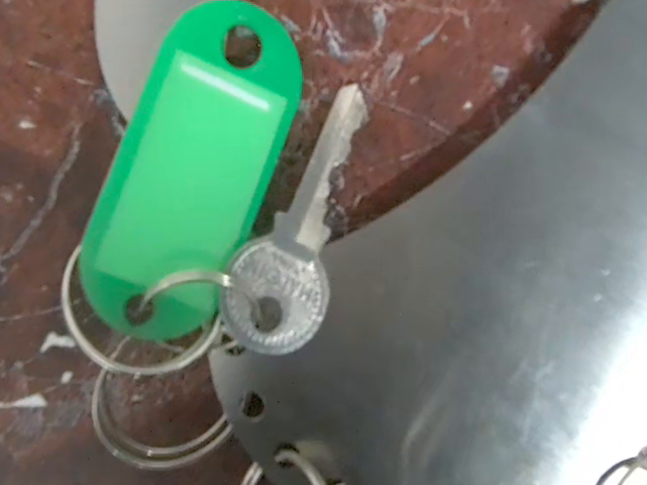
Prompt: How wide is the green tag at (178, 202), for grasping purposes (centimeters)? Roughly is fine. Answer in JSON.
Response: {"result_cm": 2}

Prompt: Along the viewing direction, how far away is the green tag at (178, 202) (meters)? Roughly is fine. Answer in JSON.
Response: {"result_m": 0.10}

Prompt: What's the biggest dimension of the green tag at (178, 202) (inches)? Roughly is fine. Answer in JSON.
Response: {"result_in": 2}

